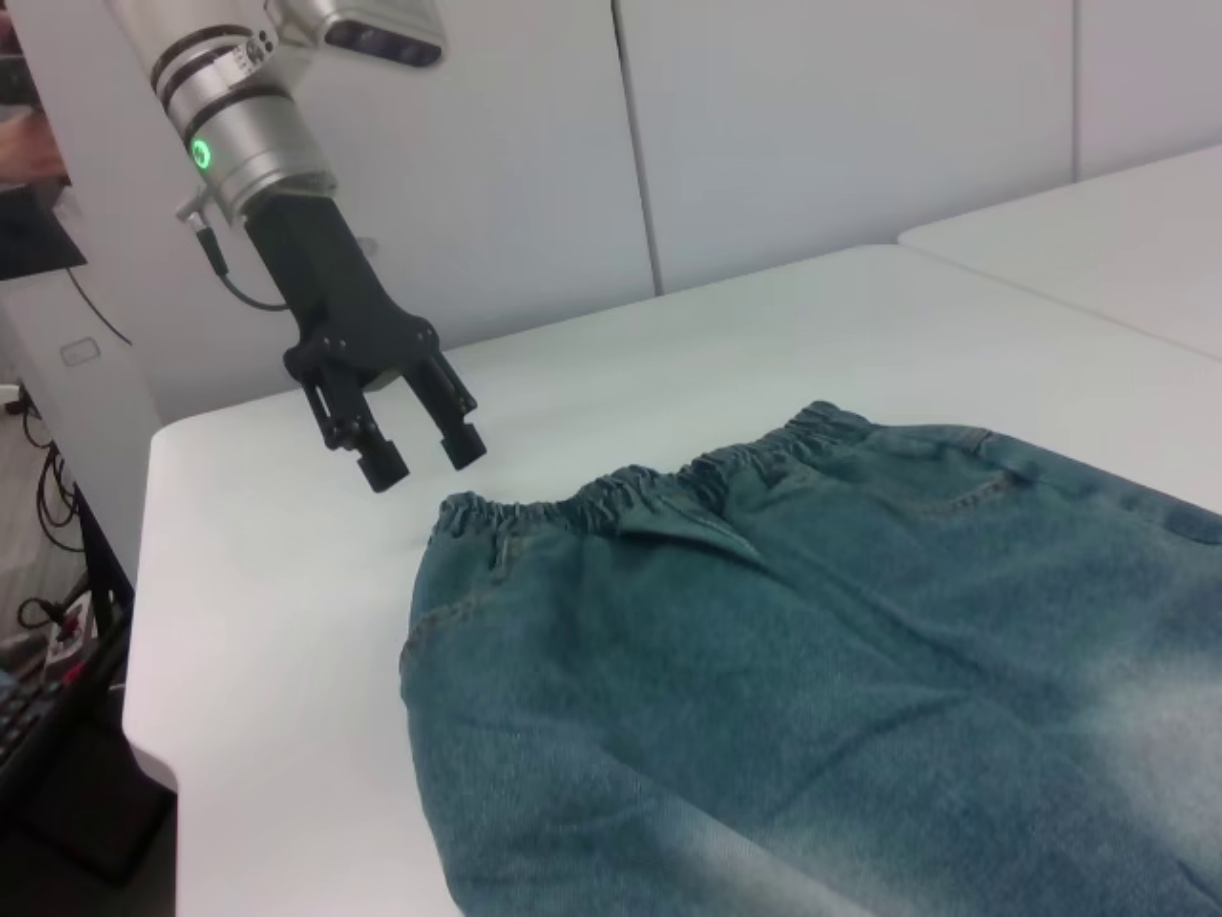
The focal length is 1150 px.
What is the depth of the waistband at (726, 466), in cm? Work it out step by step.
Physical size ≈ 22.6 cm
Edge pixels: (480, 530), (879, 427)
Apparent size = sqrt((879 - 480)^2 + (530 - 427)^2) = 412 px
Depth = focal length * physical size / apparent size = 1150 * 22.6 / 412 = 63.1 cm
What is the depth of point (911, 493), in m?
0.57
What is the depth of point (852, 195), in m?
0.97
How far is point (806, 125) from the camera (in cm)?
93.7
